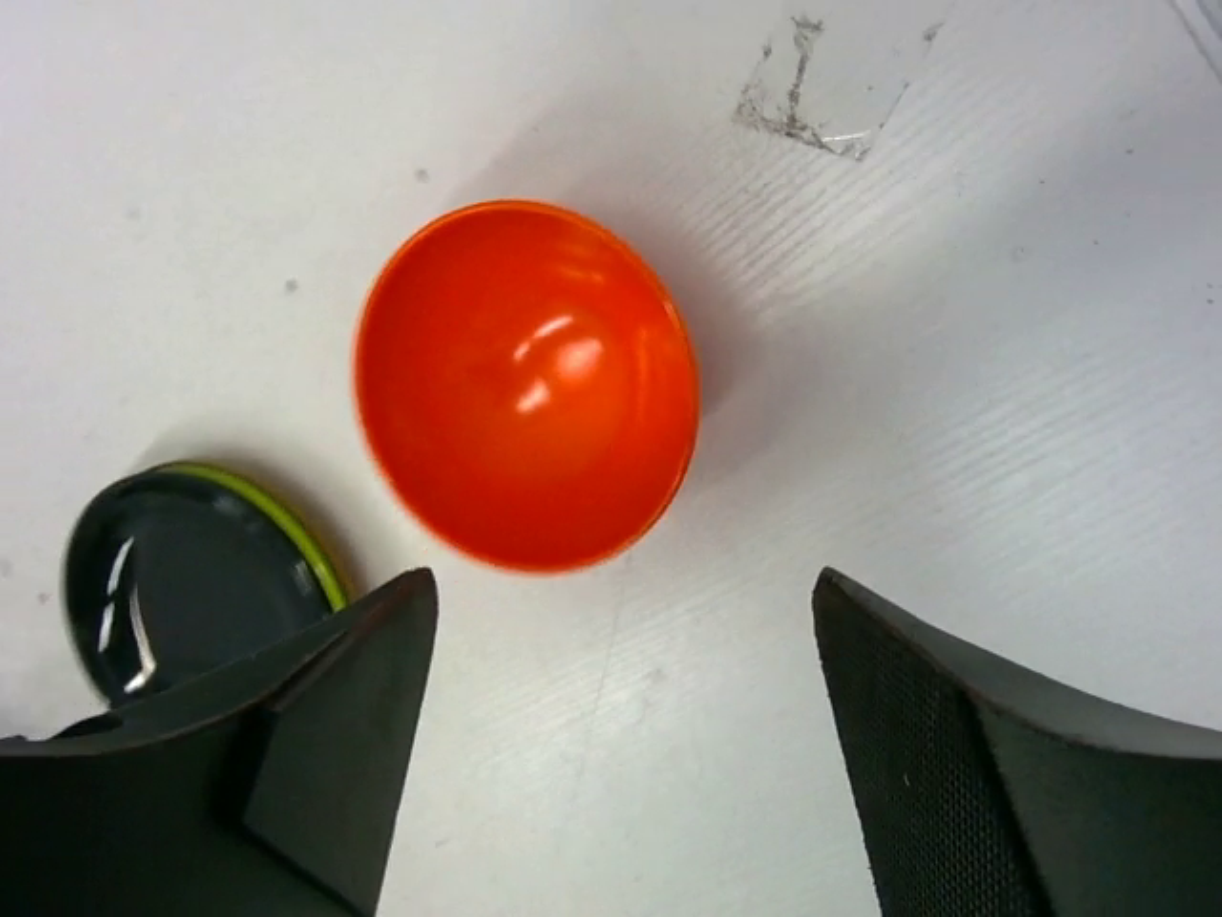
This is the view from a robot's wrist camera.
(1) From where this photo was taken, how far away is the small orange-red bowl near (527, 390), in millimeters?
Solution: 266 millimeters.
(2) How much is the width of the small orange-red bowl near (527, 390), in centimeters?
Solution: 11.0 centimeters.
